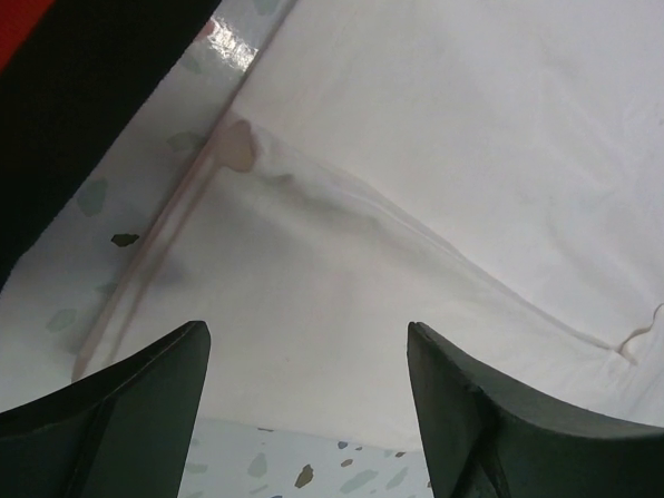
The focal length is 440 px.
distant one of the spot at pixel column 419, row 191, the spot at pixel column 147, row 181:
The spot at pixel column 419, row 191.
closer: the spot at pixel column 216, row 115 or the spot at pixel column 99, row 381:
The spot at pixel column 99, row 381.
depth order the spot at pixel column 120, row 371 vs the spot at pixel column 96, row 185 - farther:
The spot at pixel column 96, row 185.
the spot at pixel column 99, row 381–the spot at pixel column 96, row 185 distance:
8 cm.
range to the spot at pixel column 228, row 148:
16 cm.
